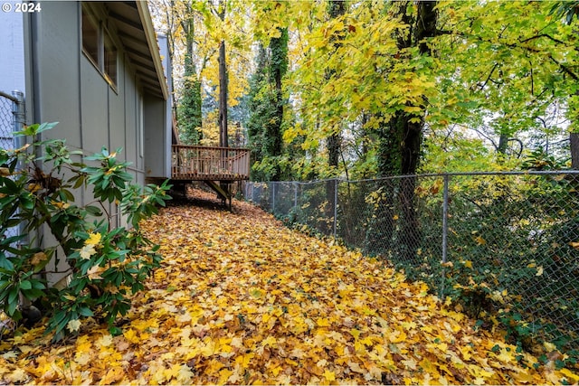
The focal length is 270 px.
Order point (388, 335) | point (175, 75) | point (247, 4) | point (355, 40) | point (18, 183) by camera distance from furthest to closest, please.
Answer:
1. point (175, 75)
2. point (247, 4)
3. point (355, 40)
4. point (388, 335)
5. point (18, 183)

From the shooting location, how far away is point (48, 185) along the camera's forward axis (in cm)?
248

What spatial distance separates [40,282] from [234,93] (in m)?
20.3

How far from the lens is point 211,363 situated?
210 centimetres

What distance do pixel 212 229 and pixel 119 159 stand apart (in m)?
2.76

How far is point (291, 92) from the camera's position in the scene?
26.2 ft

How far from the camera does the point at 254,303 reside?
124 inches

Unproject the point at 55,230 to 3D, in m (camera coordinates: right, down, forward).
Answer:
(-2.11, 0.33, 2.43)

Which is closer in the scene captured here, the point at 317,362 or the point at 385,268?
the point at 317,362

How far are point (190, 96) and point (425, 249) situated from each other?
1890cm

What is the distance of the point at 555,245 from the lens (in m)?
2.77

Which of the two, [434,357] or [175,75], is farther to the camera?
[175,75]

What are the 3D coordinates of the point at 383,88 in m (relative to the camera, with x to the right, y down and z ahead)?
(1.39, -1.56, 4.02)

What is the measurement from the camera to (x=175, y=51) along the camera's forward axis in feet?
67.4

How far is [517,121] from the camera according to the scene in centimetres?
669

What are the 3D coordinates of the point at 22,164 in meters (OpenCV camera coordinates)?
(-2.56, -0.27, 2.59)

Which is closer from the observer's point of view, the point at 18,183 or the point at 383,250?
the point at 18,183

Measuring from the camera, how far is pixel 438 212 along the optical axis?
156 inches

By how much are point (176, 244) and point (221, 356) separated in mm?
3650

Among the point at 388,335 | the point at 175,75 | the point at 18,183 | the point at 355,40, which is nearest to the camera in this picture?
the point at 18,183

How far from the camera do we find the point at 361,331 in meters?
2.71

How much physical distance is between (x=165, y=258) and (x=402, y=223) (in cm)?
415

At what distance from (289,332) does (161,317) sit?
1321 mm
